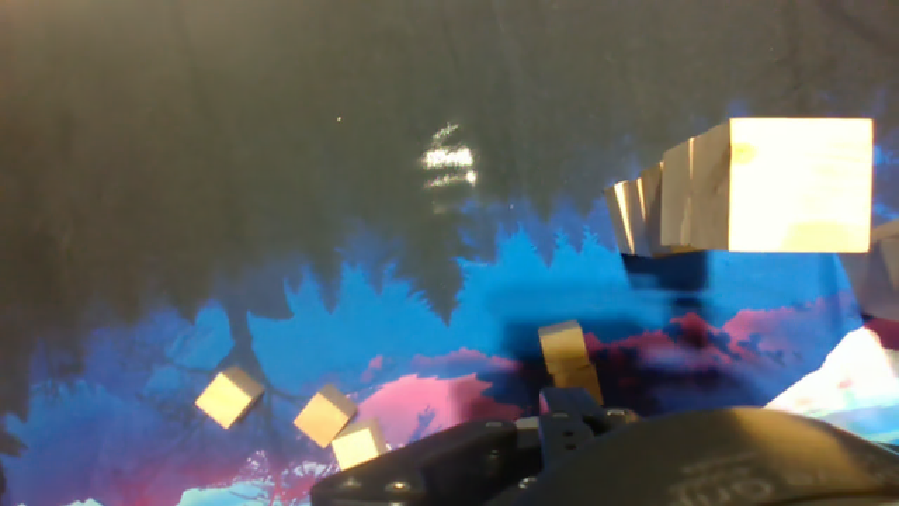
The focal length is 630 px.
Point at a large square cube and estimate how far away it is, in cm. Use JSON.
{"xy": [778, 170], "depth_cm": 23.7}
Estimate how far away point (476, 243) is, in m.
0.48
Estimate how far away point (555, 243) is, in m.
0.48
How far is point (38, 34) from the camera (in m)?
0.49
